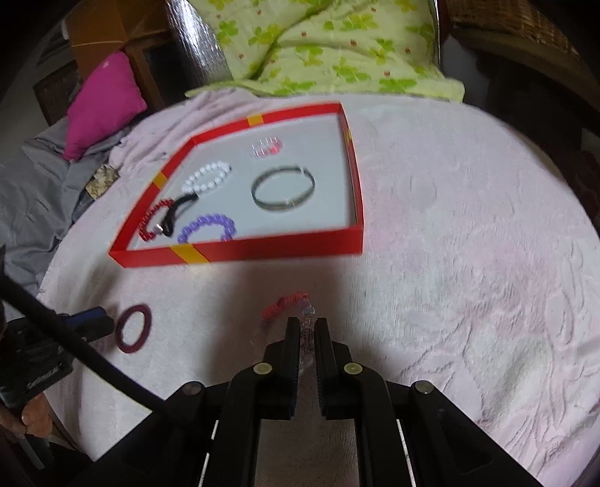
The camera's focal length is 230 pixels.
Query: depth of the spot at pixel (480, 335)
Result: about 11.6 centimetres
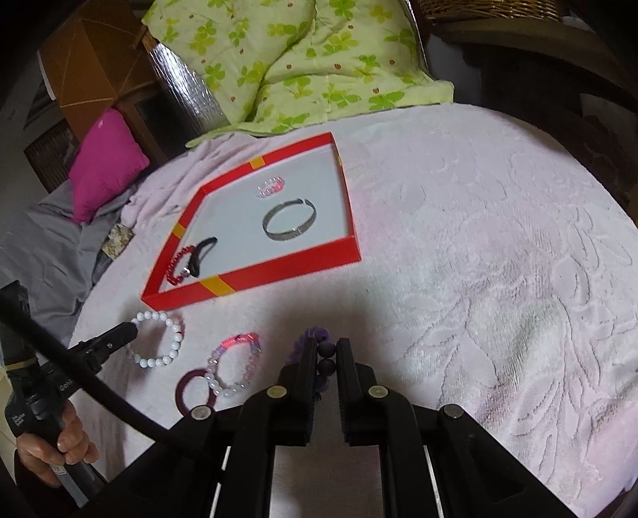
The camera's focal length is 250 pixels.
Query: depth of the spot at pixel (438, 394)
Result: about 12.7 centimetres
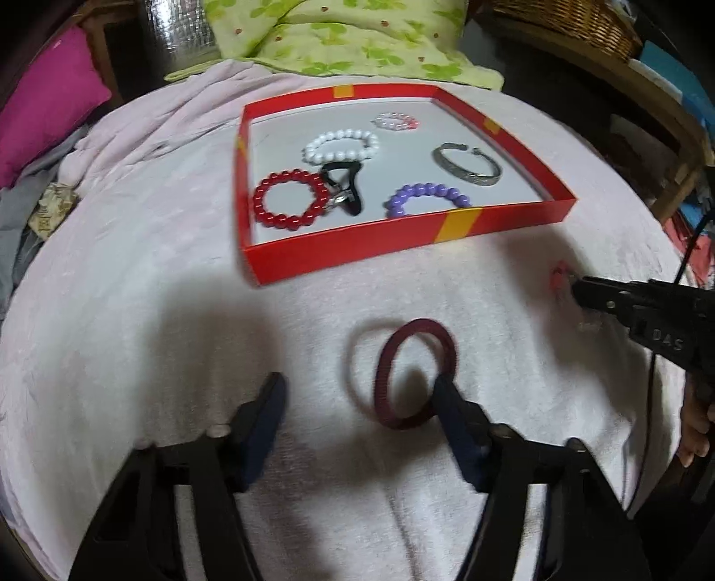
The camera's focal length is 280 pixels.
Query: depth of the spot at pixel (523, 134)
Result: about 29.9 centimetres
